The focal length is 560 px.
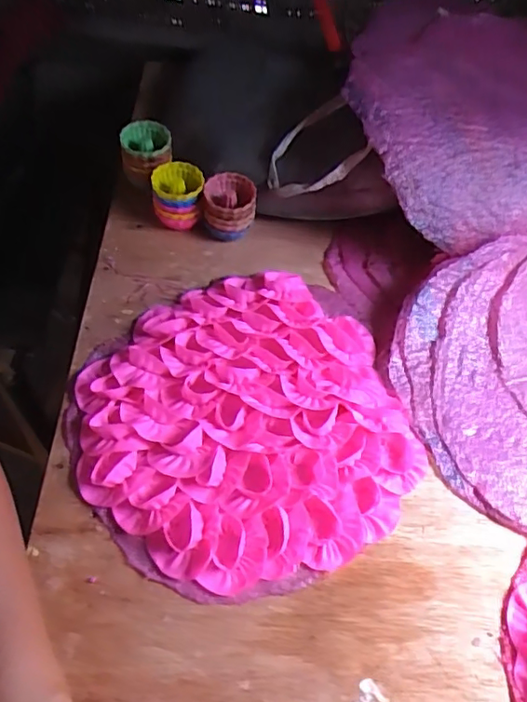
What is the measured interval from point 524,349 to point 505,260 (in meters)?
0.106

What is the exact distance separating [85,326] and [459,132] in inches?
18.88

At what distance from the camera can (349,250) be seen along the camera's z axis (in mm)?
715

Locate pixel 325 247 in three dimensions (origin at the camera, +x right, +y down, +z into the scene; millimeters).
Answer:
(81, -135, 725)

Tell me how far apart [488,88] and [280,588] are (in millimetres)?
651

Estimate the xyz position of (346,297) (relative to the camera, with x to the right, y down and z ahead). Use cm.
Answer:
(10.2, -6.5, 68.0)

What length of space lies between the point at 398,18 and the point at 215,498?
2.483 ft

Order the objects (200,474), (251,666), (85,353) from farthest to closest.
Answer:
(85,353) → (200,474) → (251,666)

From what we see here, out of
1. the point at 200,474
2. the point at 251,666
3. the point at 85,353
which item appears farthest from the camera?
the point at 85,353

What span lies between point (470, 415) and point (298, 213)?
1.098ft

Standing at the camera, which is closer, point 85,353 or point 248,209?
point 85,353

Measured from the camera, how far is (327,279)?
0.693m

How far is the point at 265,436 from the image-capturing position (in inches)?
21.18

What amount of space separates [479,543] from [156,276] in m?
0.452

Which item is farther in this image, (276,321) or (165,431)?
(276,321)

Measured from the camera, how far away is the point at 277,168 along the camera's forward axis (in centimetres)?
70.0

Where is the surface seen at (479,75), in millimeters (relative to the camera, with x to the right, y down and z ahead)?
(282, -360, 729)

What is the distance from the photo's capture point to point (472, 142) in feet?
2.101

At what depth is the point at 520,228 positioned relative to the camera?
648 millimetres

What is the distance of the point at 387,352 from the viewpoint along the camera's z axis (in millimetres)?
618

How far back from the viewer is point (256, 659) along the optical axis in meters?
0.458

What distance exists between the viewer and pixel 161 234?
0.713 m

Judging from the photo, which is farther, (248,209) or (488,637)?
(248,209)
